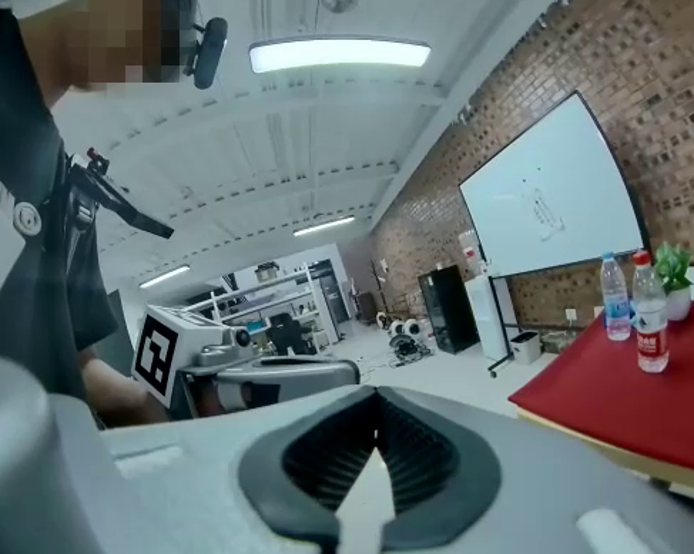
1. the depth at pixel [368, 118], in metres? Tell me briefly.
From the viewpoint of this photo, pixel [368, 118] is 2.24 m away.
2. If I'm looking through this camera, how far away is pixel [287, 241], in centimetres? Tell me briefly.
From the viewpoint of this photo, pixel [287, 241] is 472 cm away.
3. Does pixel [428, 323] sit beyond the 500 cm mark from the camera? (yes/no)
No.
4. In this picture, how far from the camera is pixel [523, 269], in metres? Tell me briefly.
Looking through the camera, pixel [523, 269] is about 1.30 m away.
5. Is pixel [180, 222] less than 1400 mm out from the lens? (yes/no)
No.
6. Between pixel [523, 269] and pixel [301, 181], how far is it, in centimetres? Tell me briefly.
The segment joining pixel [301, 181] and pixel [523, 269] has a length of 306 cm.
